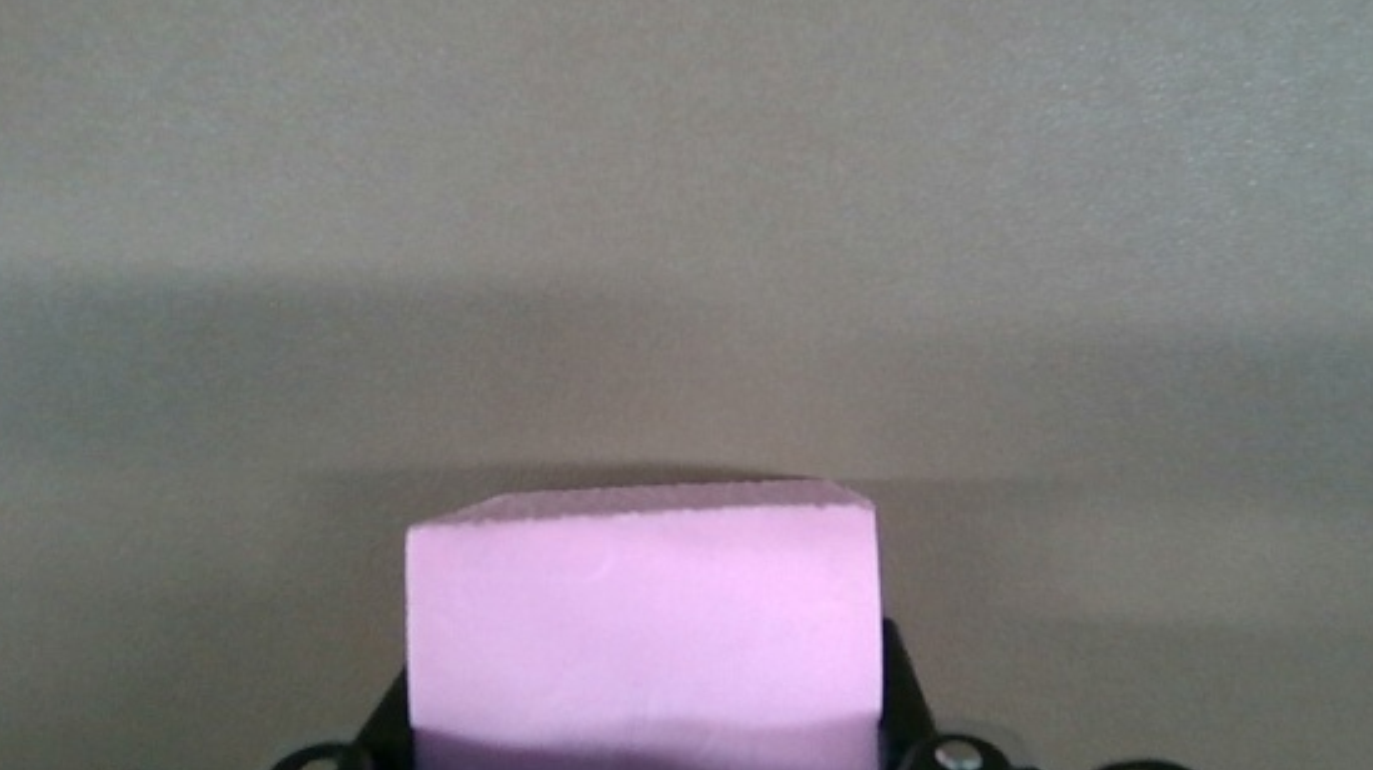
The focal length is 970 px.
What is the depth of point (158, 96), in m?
0.171
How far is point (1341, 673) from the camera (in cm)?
17.7
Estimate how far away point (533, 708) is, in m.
0.116
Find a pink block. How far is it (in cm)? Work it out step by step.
Position in the image: (648, 663)
Opposite edges: (411, 690), (879, 690)
Size in the image = 879 - 411 = 468 px
Physical size ≈ 5.7 cm
Depth = focal length * physical size / size in the image = 970 * 5.7 / 468 = 11.8 cm
